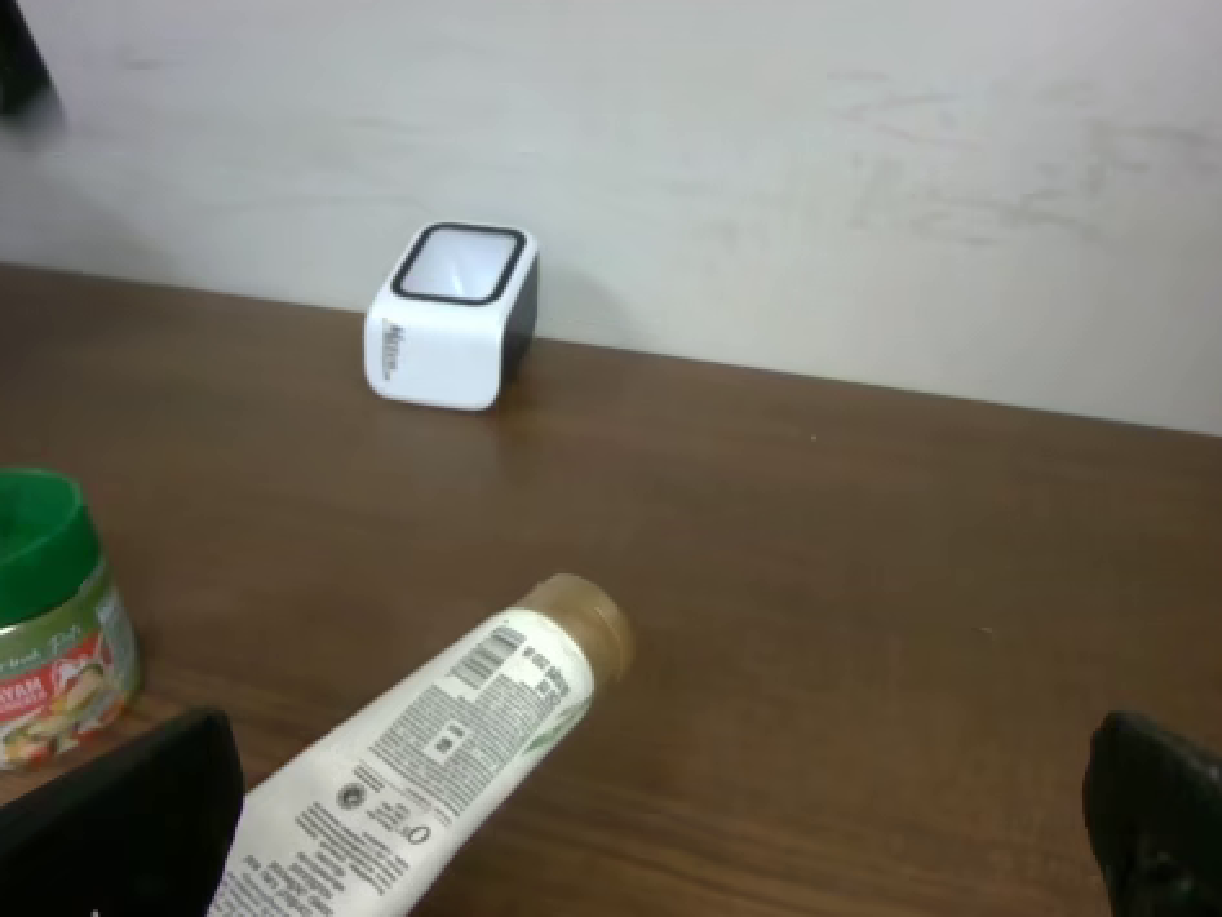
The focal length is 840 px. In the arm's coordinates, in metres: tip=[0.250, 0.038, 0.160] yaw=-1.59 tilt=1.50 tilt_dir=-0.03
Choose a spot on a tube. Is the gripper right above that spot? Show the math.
Tube: at (365, 812)
Going straight down, the gripper lands: below the image
Error right in the image ≈ -0.075 m
Error up in the image ≈ 0.093 m
Image right, in the arm's axes = (cos(yaw), sin(yaw)) = (cos(-1.59), sin(-1.59)) = (-0.019, -1.000)
Image up, in the arm's axes = (-sin(yaw), cos(yaw)) = (1.000, -0.019)
Move = error right × image right + error up × image up = -0.075 × (-0.019, -1.000) + 0.093 × (1.000, -0.019) = (0.094, 0.073) m
New position = tip + move = (0.250, 0.038) + (0.094, 0.073) = (0.344, 0.111) m
Length of the move = √(0.094² + 0.073²) = 0.119 m
Lined up (within 0.02 m)? 0.119 ≥ 0.02, so no
